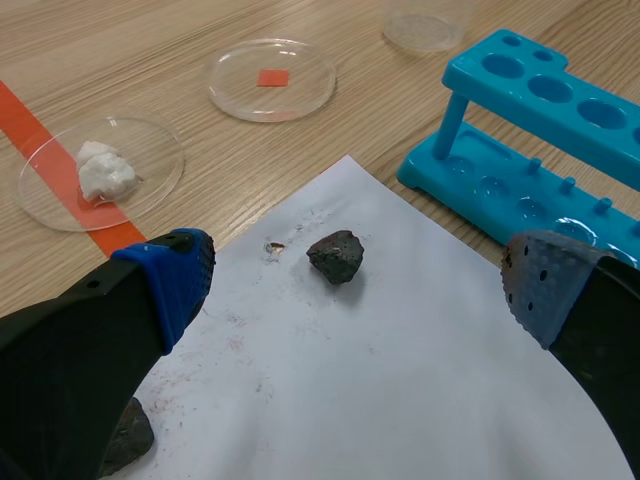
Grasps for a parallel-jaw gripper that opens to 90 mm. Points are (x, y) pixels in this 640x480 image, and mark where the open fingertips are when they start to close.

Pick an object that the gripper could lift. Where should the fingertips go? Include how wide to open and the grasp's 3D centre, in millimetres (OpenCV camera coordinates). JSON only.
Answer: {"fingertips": [[284, 257], [383, 268]], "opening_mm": 48, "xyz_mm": [5, 8, 191]}

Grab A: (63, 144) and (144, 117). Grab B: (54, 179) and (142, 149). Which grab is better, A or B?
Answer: B

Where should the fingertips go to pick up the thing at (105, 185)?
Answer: [[48, 158], [170, 190]]

